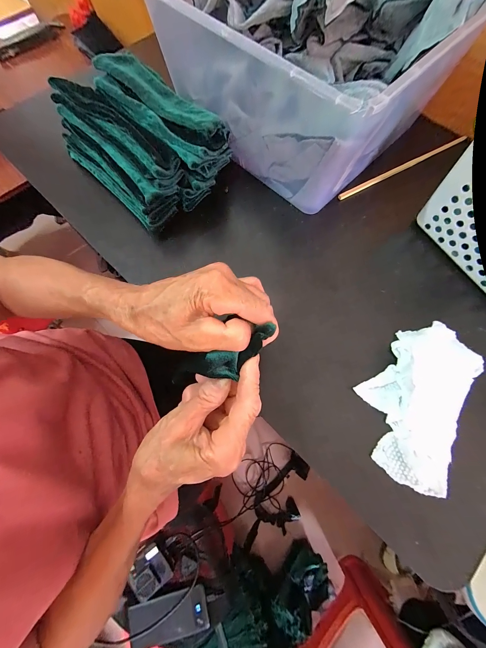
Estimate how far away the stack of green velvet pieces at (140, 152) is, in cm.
30.5
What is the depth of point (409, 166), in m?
0.34
